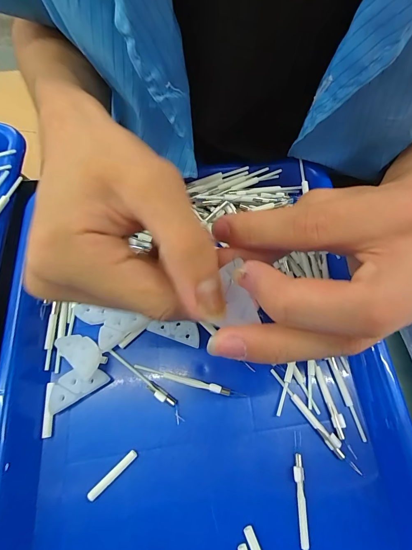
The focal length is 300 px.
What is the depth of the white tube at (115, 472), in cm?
18.9
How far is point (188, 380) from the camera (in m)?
0.208
